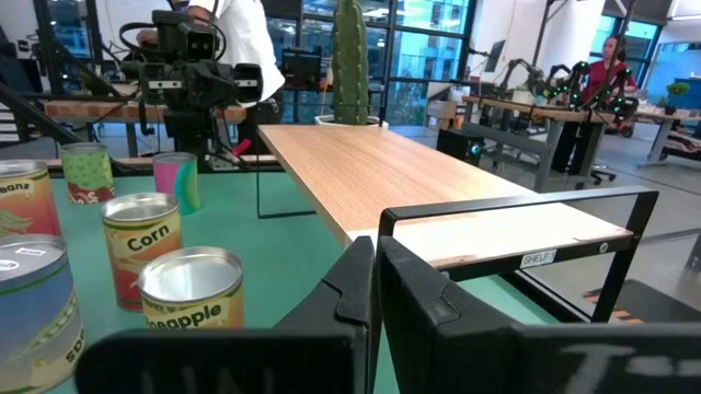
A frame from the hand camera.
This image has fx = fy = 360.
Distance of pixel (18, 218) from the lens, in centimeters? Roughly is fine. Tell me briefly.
Relative to the camera, pixel (18, 218) sits at a depth of 41 cm.
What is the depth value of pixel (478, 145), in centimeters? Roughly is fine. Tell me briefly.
Pixel (478, 145) appears at a camera distance of 387 cm.
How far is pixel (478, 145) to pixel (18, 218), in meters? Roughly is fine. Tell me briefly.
Measured point to point, pixel (478, 145) and pixel (18, 218) are 3.94 m apart.
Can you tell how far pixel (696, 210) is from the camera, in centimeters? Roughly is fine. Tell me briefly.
From the viewpoint of this photo, pixel (696, 210) is 305 cm away.
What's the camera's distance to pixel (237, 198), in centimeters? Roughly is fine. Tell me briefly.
The camera is separated from pixel (237, 198) by 68 cm.
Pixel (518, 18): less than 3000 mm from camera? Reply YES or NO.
NO.
